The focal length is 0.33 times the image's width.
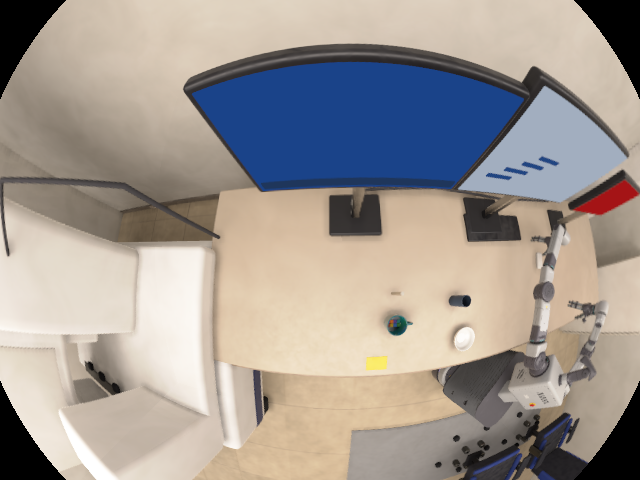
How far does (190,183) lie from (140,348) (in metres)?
1.49

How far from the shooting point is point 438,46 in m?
0.52

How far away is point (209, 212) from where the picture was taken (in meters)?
2.00

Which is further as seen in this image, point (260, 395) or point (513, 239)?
point (260, 395)

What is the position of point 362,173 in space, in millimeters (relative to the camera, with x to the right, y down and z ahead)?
(130, -204, 615)

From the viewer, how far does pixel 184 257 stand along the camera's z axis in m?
0.94

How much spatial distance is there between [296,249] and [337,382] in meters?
1.26

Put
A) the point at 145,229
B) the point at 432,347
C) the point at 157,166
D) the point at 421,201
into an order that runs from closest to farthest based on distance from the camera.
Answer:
1. the point at 432,347
2. the point at 421,201
3. the point at 157,166
4. the point at 145,229

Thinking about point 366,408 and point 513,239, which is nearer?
point 513,239

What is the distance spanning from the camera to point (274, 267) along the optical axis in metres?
1.02

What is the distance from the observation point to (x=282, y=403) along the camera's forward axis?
146.4 centimetres

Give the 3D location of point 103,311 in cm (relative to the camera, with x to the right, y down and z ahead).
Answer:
(-116.4, 38.4, 65.2)

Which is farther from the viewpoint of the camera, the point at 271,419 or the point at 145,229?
the point at 145,229

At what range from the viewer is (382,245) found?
99.2 centimetres

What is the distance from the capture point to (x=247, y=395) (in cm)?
106.7

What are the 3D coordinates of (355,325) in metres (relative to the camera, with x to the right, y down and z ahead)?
(0.164, 0.396, 0.912)

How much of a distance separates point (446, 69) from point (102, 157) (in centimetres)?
229.7

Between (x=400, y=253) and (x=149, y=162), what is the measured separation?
1.98 m

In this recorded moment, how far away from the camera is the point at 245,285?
101.3 cm

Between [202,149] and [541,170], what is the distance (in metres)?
1.87

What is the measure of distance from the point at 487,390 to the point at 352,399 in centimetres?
109.8

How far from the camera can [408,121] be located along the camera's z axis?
38.5cm

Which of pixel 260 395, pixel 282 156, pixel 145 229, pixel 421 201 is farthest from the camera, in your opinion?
pixel 145 229
